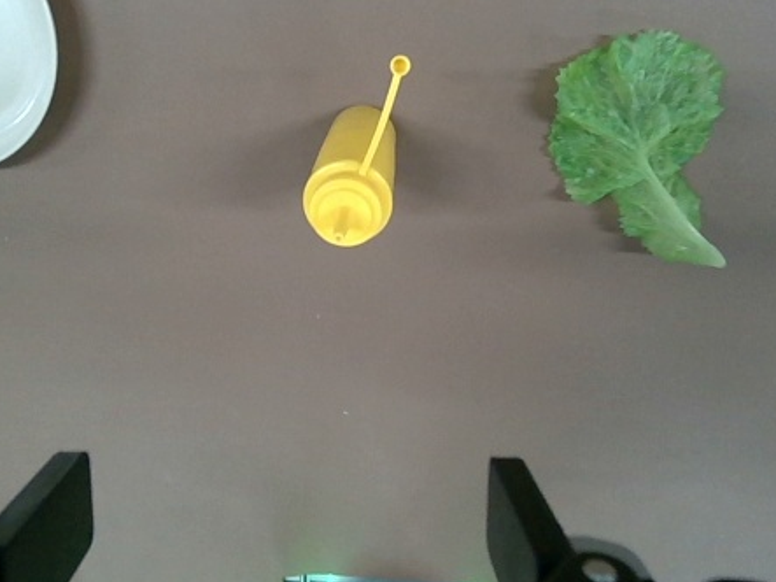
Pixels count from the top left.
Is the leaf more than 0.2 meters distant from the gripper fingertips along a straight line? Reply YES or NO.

YES.

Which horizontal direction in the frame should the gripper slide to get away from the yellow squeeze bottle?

Left.

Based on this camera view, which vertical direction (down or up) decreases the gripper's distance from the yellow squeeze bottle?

Up.

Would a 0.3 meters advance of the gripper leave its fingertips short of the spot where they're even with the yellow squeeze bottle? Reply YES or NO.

NO.

